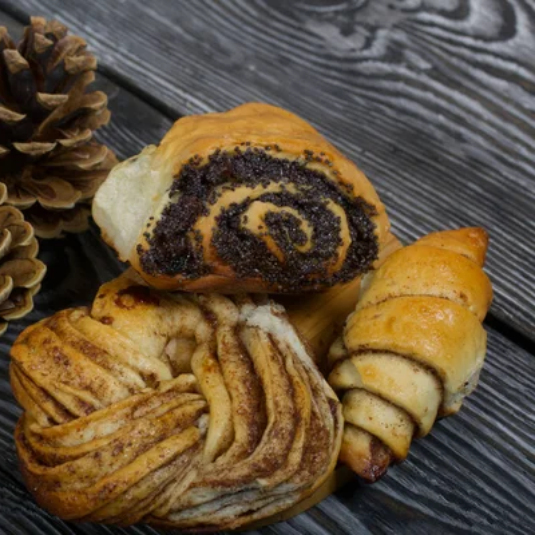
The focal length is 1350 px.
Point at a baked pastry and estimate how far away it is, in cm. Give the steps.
Pixel: (171, 411)
Edges: (16, 397), (340, 424)
Size in the image = sqrt((340 - 16)^2 + (424 - 397)^2) = 325 px
Physical size: about 10.3 cm
Depth = focal length * physical size / size in the image = 1350 * 10.3 / 325 = 42.8 cm
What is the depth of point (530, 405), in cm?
50.8
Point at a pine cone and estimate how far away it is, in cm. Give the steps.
Pixel: (32, 125)
Edges: (3, 28), (70, 232)
Size in the image = sqrt((70 - 3)^2 + (232 - 28)^2) = 215 px
Physical size: about 7.8 cm
Depth = focal length * physical size / size in the image = 1350 * 7.8 / 215 = 49.0 cm
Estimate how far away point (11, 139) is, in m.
0.494
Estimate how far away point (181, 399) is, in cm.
42.4
